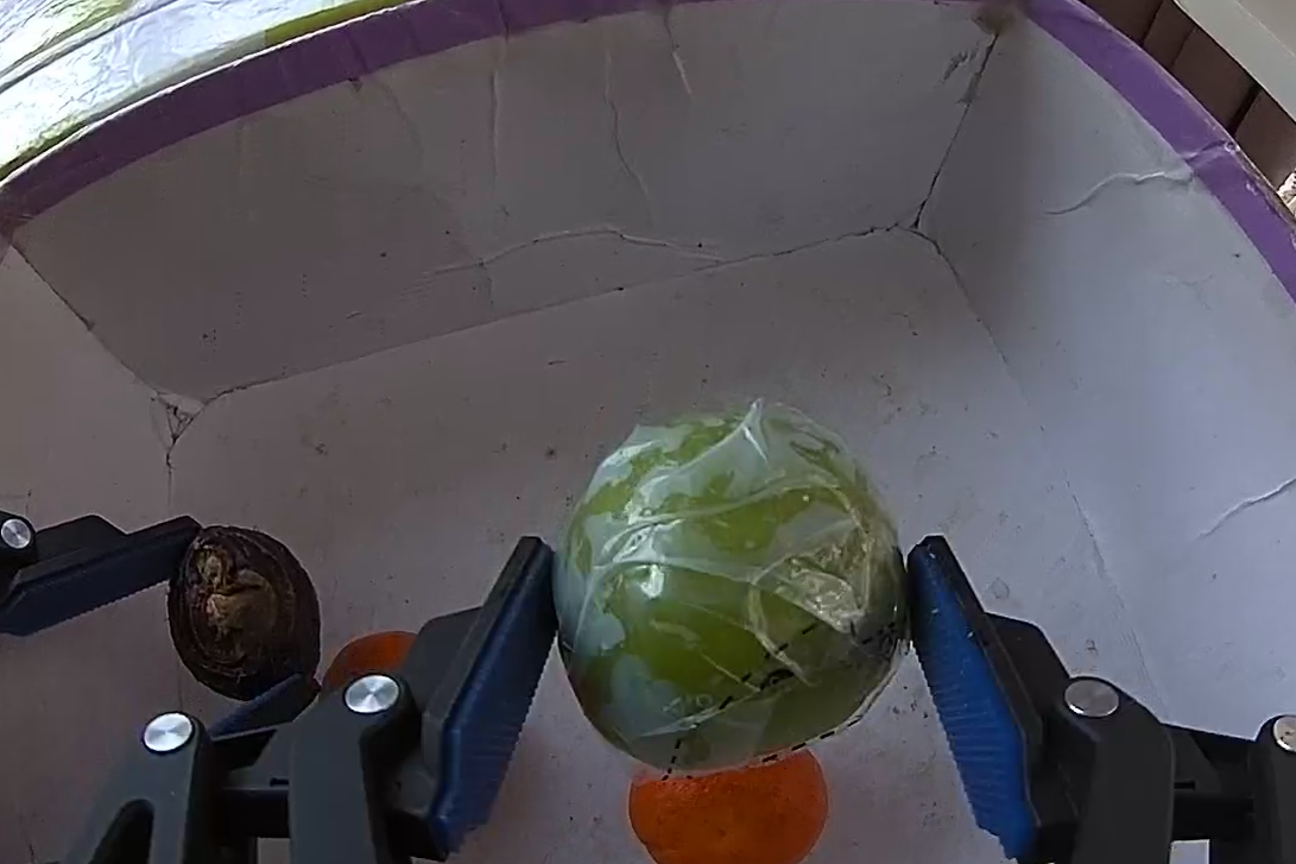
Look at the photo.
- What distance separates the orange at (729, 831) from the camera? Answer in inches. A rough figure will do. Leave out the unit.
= 5
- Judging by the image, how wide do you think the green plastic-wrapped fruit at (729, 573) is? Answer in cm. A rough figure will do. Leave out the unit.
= 5
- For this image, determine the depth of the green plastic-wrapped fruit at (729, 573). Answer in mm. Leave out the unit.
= 96
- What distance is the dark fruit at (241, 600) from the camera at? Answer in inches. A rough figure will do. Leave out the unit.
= 5
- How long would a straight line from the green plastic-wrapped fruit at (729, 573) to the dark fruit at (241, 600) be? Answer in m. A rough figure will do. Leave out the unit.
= 0.11
